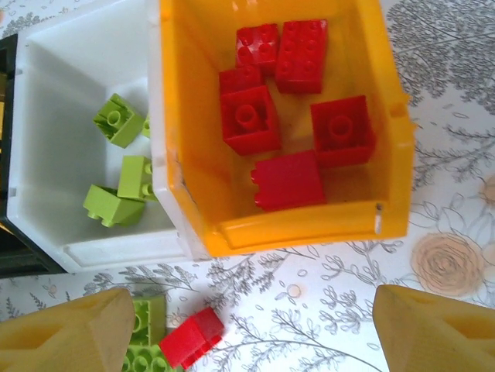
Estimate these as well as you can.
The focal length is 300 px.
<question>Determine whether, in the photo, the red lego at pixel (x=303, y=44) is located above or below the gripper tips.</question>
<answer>Above.</answer>
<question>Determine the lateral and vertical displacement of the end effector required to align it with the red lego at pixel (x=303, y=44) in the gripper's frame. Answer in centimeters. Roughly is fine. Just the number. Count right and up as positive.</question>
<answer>(4, 7)</answer>
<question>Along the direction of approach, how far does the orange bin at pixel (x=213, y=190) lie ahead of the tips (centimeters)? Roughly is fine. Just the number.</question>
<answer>10</answer>
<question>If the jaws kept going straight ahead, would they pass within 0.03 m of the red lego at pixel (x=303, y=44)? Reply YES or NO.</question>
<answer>NO.</answer>
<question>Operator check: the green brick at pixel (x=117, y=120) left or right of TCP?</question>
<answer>left</answer>
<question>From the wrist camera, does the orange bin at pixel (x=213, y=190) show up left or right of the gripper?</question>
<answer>left</answer>
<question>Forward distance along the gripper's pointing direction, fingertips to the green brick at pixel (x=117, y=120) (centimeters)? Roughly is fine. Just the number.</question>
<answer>18</answer>
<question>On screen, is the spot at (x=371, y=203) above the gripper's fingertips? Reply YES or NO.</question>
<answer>YES.</answer>
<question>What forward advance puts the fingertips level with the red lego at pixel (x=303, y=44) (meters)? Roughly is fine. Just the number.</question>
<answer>0.17</answer>
